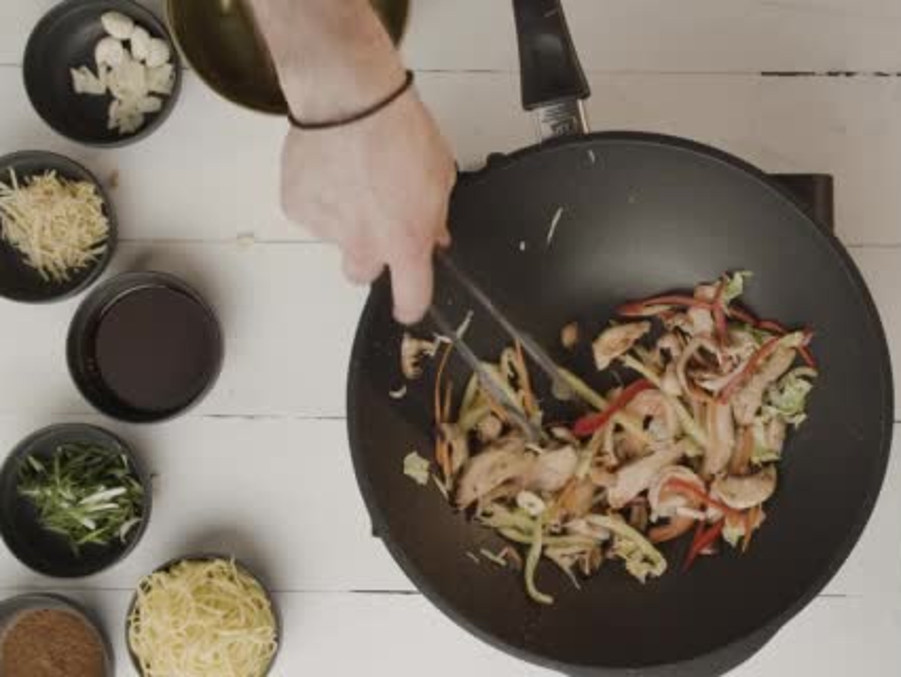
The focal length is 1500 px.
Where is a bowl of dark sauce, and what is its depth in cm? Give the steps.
Pixel: (144, 348)
Edge pixels: (66, 360), (221, 335)
Size in pixels = sqrt((221 - 66)**2 + (360 - 335)**2) = 157 px
True size ~ 9.5 cm
Distance from the camera = focal length * true size / size in pixels = 1500 * 9.5 / 157 = 90.8 cm
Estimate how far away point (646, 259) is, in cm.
91.4
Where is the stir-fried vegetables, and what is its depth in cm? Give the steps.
Pixel: (631, 438)
Edge pixels: (449, 498), (813, 375)
Size in pixels = sqrt((813 - 449)**2 + (498 - 375)**2) = 384 px
True size ~ 22.6 cm
Distance from the camera = focal length * true size / size in pixels = 1500 * 22.6 / 384 = 88.3 cm
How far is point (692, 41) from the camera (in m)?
0.95
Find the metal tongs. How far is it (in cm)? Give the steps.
Pixel: (479, 364)
Edge pixels: (436, 252), (548, 438)
Size in pixels = sqrt((548 - 436)**2 + (438 - 252)**2) = 217 px
True size ~ 12.9 cm
Distance from the camera = focal length * true size / size in pixels = 1500 * 12.9 / 217 = 89.2 cm
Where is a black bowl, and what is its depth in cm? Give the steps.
Pixel: (26, 515)
Edge pixels: (53, 426), (62, 576)
Size in pixels = sqrt((62 - 53)**2 + (576 - 426)**2) = 150 px
True size ~ 9.1 cm
Distance from the camera = focal length * true size / size in pixels = 1500 * 9.1 / 150 = 91.0 cm
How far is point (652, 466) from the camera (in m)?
0.87
